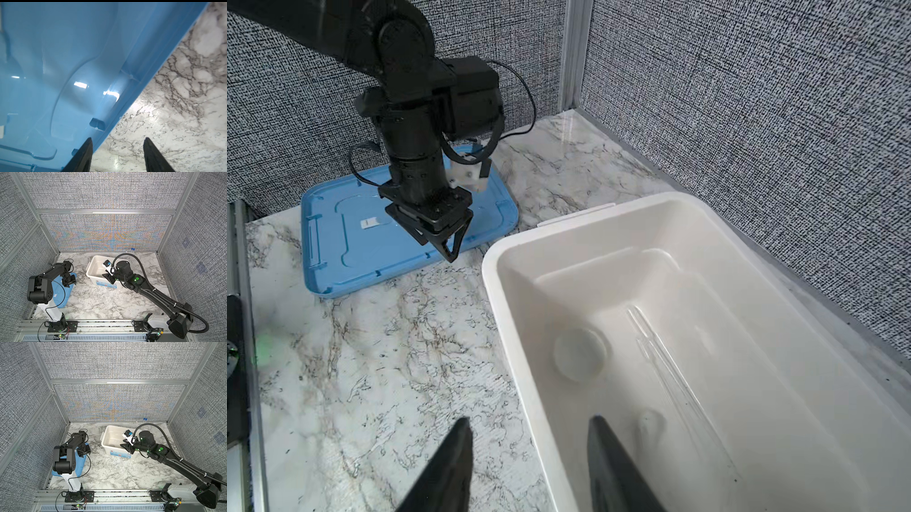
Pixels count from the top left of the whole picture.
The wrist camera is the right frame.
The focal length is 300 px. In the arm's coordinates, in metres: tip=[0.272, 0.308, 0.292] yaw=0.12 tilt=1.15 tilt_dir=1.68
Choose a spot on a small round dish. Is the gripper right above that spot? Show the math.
Small round dish: at (579, 353)
Going straight down, the gripper lands at: (520, 497)
Error right in the image ≈ 0.075 m
Error up in the image ≈ 0.143 m
Image right, in the arm's axes = (cos(yaw), sin(yaw)) = (cos(0.12), sin(0.12)) = (0.993, 0.120)
Image up, in the arm's axes = (-sin(yaw), cos(yaw)) = (-0.120, 0.993)
Move = error right × image right + error up × image up = 0.075 × (0.993, 0.120) + 0.143 × (-0.120, 0.993) = (0.057, 0.151) m
Goal = tip + move = (0.272, 0.308) + (0.057, 0.151) = (0.329, 0.459) m
Distance to move = √(0.057² + 0.151²) = 0.161 m
Lined up (within 0.02 m)? 0.161 ≥ 0.02, so no
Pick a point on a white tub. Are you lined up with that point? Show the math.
White tub: at (626, 207)
Going straight down, the gripper lands at: (520, 497)
Error right in the image ≈ 0.103 m
Error up in the image ≈ 0.211 m
Image right, in the arm's axes = (cos(yaw), sin(yaw)) = (cos(0.12), sin(0.12)) = (0.993, 0.120)
Image up, in the arm's axes = (-sin(yaw), cos(yaw)) = (-0.120, 0.993)
Move = error right × image right + error up × image up = 0.103 × (0.993, 0.120) + 0.211 × (-0.120, 0.993) = (0.077, 0.222) m
Goal = tip + move = (0.272, 0.308) + (0.077, 0.222) = (0.349, 0.530) m
Distance to move = √(0.077² + 0.222²) = 0.235 m
Lined up (within 0.02 m)? 0.235 ≥ 0.02, so no
